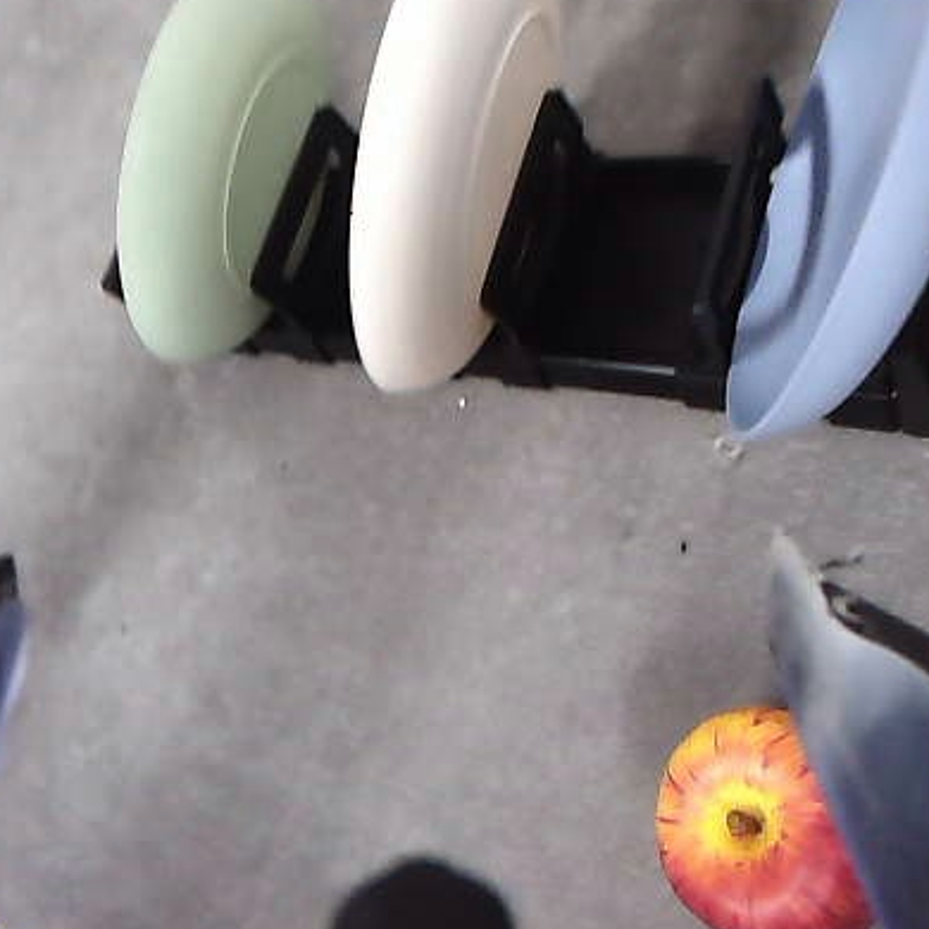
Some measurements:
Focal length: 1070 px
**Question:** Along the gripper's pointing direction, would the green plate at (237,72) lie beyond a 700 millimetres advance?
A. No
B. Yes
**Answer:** A. No

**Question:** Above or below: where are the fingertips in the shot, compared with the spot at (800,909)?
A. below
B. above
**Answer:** B. above

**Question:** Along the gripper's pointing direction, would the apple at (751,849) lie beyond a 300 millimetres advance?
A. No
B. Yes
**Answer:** A. No

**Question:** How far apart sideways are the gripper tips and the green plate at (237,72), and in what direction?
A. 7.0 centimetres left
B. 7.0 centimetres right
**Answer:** A. 7.0 centimetres left

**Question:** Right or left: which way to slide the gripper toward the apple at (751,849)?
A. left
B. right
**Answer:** B. right

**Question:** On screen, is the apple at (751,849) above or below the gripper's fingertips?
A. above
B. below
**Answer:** B. below

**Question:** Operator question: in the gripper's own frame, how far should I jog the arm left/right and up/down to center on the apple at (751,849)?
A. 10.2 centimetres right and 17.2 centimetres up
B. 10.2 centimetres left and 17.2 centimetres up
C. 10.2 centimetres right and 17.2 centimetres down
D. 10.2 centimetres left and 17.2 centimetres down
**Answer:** C. 10.2 centimetres right and 17.2 centimetres down

